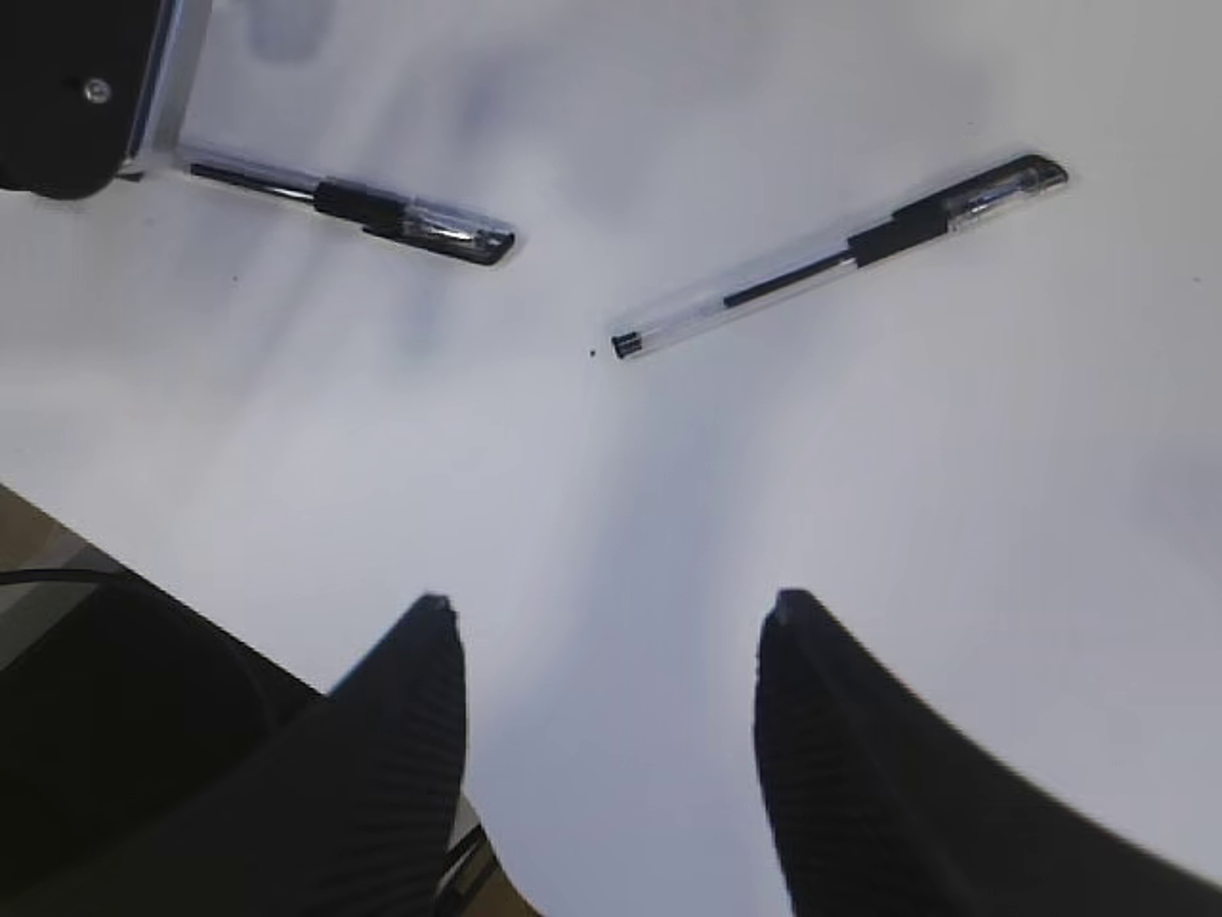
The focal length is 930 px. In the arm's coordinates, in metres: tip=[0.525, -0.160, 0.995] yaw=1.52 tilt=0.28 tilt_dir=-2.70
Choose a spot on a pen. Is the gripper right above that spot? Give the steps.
Pen: pixel (986, 195)
Where the gripper would land: (672, 392)
Offset right in the picture: about 0.098 m
Offset up in the picture: about 0.064 m
Picture right, in the arm's axes = (cos(yaw), sin(yaw)) = (cos(1.52), sin(1.52)) = (0.051, 0.999)
Picture up, in the arm's axes = (-sin(yaw), cos(yaw)) = (-0.999, 0.051)
Move = offset right * picture right + offset up * picture up = 0.098 * (0.051, 0.999) + 0.064 * (-0.999, 0.051) = (-0.059, 0.101) m
Goal = tip + move = (0.525, -0.160) + (-0.059, 0.101) = (0.466, -0.059) m
Distance to move = sqrt((-0.059)^2 + 0.101^2) = 0.117 m
Lined up (within 0.02 m)? 0.117 >= 0.02, so no
